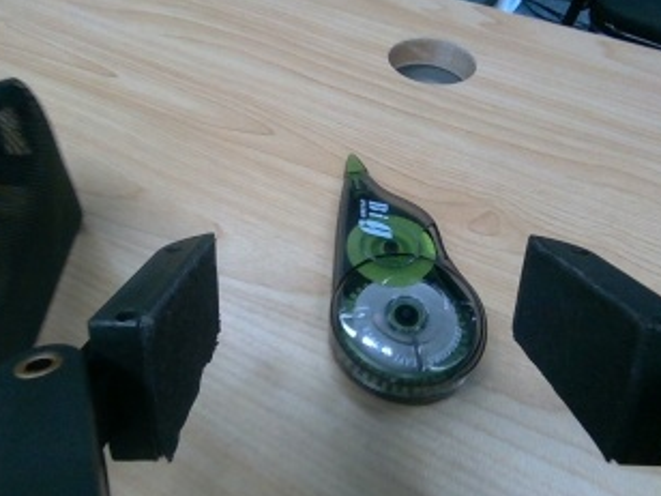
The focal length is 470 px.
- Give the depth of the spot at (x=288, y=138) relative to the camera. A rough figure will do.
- Depth: 22 cm.
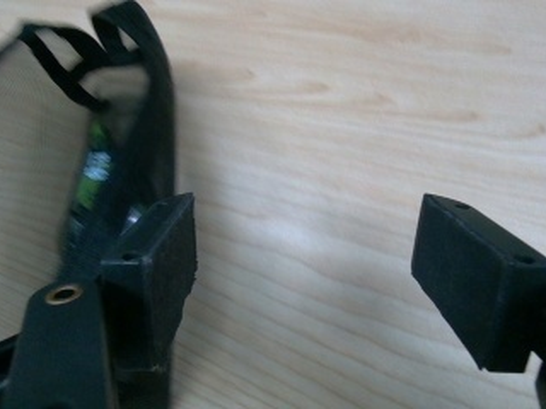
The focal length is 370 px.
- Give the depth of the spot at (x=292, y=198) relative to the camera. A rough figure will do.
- Depth: 19 cm.
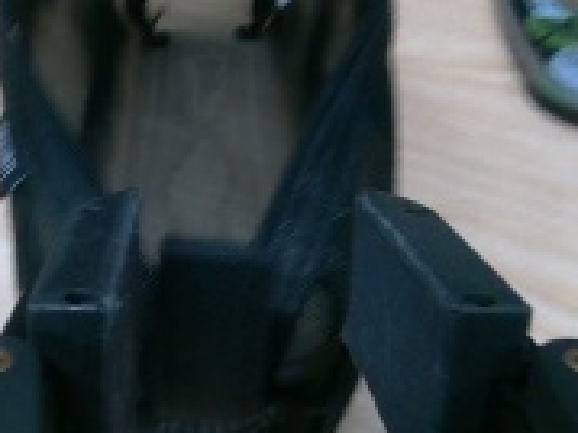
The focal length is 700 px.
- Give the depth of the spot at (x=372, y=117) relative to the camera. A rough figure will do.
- Depth: 15 cm.
